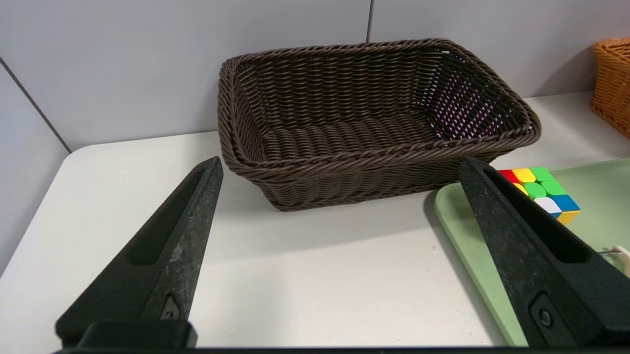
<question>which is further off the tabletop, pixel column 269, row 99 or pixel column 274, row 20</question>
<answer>pixel column 274, row 20</answer>
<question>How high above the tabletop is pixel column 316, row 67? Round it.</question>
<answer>9 cm</answer>
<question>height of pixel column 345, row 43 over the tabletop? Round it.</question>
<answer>11 cm</answer>
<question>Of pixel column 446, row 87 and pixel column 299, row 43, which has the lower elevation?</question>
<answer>pixel column 446, row 87</answer>
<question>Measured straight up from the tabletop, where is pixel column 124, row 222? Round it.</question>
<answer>0 cm</answer>
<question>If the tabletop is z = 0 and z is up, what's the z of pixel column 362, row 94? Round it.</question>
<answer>5 cm</answer>
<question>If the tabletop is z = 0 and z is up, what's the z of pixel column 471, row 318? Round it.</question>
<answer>0 cm</answer>
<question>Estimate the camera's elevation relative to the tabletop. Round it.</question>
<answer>28 cm</answer>
